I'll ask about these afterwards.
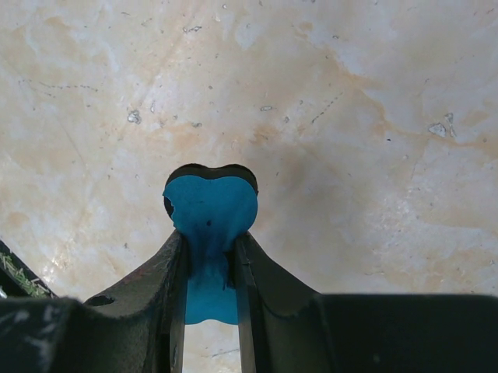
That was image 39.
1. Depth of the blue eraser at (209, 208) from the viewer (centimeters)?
It's 12.6 cm away.
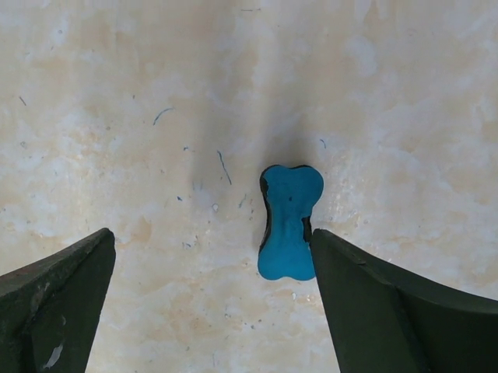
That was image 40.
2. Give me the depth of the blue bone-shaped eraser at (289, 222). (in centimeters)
About 20.9 cm.
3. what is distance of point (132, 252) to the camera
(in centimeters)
Looks like 24.3 cm.
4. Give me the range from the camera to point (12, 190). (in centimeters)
Point (12, 190) sits about 24.0 cm away.
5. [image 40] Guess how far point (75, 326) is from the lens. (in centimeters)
Roughly 10.3 cm from the viewpoint.
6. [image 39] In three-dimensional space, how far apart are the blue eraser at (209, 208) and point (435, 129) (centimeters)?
It comes to 12.0 cm.
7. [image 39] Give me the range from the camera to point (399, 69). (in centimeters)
16.8 cm or so.
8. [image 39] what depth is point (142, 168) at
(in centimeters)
Roughly 21.5 cm.
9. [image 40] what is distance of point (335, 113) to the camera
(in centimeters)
Point (335, 113) sits about 21.7 cm away.
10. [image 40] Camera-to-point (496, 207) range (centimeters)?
Point (496, 207) sits about 22.2 cm away.
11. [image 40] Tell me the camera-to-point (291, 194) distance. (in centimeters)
20.7 cm from the camera.
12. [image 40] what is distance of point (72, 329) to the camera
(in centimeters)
Roughly 10.0 cm.
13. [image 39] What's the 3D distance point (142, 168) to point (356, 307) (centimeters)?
It comes to 19.9 cm.
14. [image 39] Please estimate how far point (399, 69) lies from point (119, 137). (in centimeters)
That's roughly 16.7 cm.
